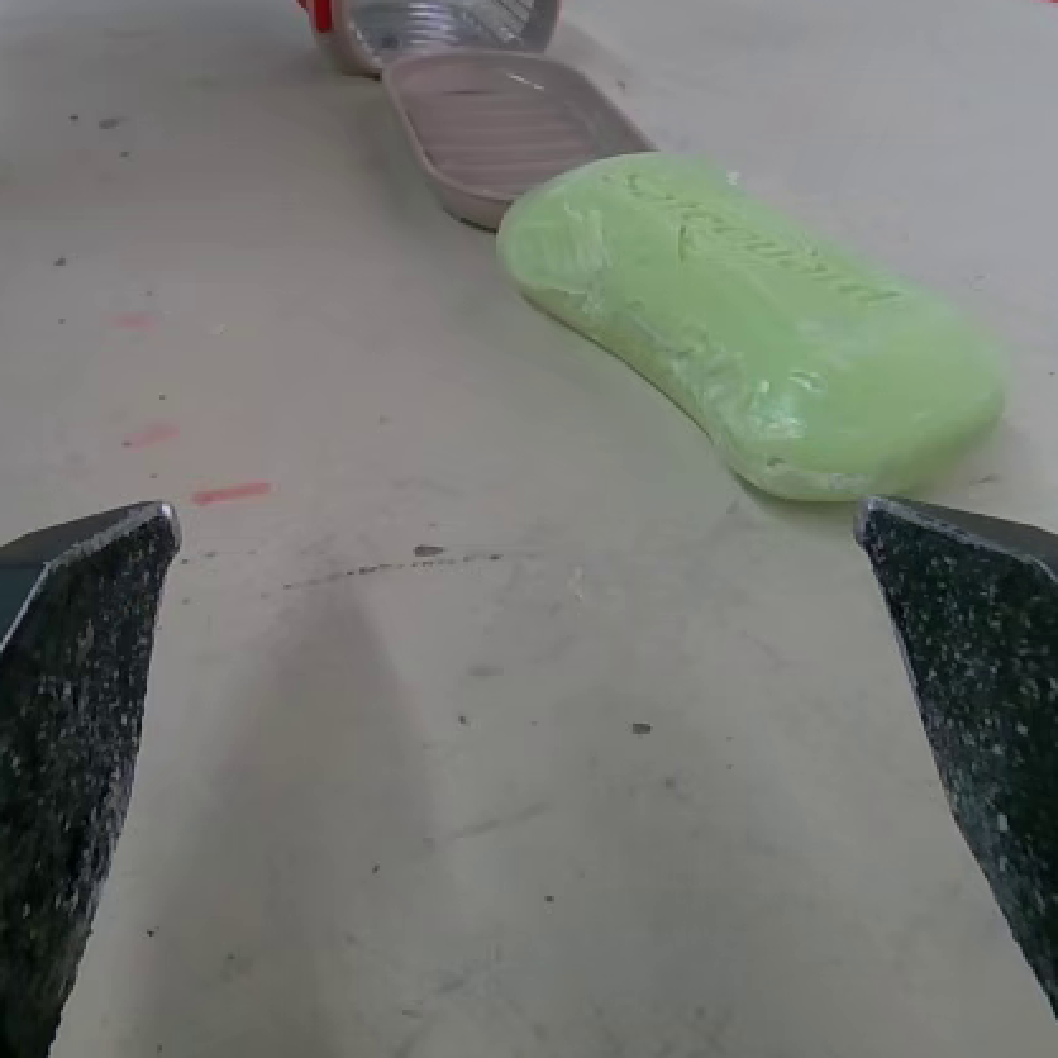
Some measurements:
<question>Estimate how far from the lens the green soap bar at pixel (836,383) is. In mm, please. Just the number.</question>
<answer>146</answer>
